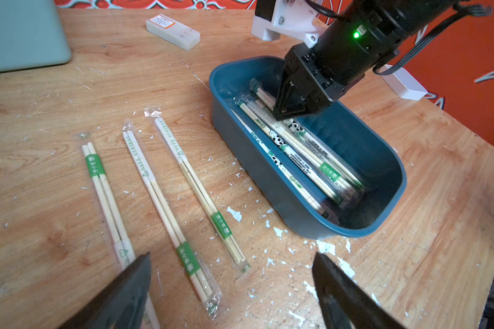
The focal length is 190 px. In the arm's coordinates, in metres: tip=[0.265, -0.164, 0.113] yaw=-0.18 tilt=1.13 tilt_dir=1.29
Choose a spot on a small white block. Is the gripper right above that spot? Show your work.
Small white block: pixel (172, 32)
Where the gripper would land: (208, 282)
Gap right in the image ~ -0.099 m
Gap up in the image ~ 0.384 m
Image right, in the arm's axes = (cos(yaw), sin(yaw)) = (cos(-0.18), sin(-0.18)) = (0.984, -0.179)
Image up, in the arm's axes = (-sin(yaw), cos(yaw)) = (0.179, 0.984)
Move = gap right * image right + gap up * image up = -0.099 * (0.984, -0.179) + 0.384 * (0.179, 0.984) = (-0.029, 0.396) m
New position = tip + move = (0.265, -0.164) + (-0.029, 0.396) = (0.236, 0.232) m
Length of the move = sqrt((-0.029)**2 + 0.396**2) = 0.397 m
Lined up (within 0.02 m)? 0.397 >= 0.02, so no
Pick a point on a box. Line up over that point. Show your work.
Box: pixel (248, 157)
Where the gripper would land: (208, 282)
Gap right in the image ~ 0.037 m
Gap up in the image ~ 0.117 m
Image right, in the arm's axes = (cos(yaw), sin(yaw)) = (cos(-0.18), sin(-0.18)) = (0.984, -0.179)
Image up, in the arm's axes = (-sin(yaw), cos(yaw)) = (0.179, 0.984)
Move = gap right * image right + gap up * image up = 0.037 * (0.984, -0.179) + 0.117 * (0.179, 0.984) = (0.057, 0.109) m
New position = tip + move = (0.265, -0.164) + (0.057, 0.109) = (0.322, -0.055) m
Length of the move = sqrt(0.057**2 + 0.109**2) = 0.123 m
Lined up to begin with (within 0.02 m)? 0.123 >= 0.02, so no
